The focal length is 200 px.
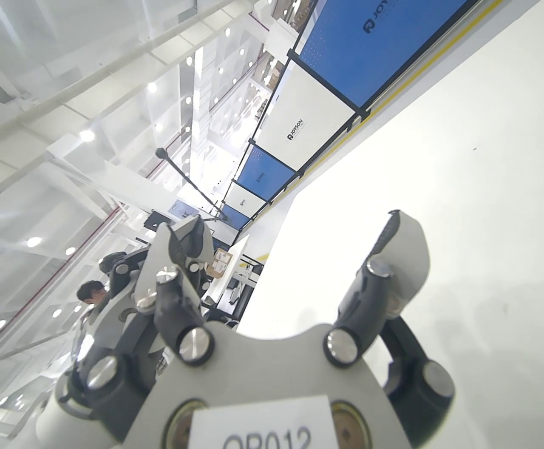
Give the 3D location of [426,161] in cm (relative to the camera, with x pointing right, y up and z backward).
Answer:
(21.6, 7.5, -27.2)

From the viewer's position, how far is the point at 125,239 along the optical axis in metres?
6.014

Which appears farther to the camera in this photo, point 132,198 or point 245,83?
point 245,83

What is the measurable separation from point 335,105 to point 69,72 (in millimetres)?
5515

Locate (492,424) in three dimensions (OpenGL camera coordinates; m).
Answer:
(0.133, -0.129, -0.113)

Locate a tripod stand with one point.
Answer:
(187, 179)

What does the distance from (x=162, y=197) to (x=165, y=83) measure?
10.600 feet

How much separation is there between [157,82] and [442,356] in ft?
23.073

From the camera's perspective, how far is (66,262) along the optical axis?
556.9 cm

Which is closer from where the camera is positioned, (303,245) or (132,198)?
(303,245)

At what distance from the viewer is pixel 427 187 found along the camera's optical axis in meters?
0.248

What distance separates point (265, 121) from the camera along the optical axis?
277.4cm

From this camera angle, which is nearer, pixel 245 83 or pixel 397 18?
pixel 397 18

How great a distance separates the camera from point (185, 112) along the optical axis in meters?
6.405

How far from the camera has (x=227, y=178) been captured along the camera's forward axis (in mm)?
6311

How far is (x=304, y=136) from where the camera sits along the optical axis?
2.730m

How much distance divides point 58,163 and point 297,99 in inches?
189.82

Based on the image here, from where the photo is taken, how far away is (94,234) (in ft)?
18.889
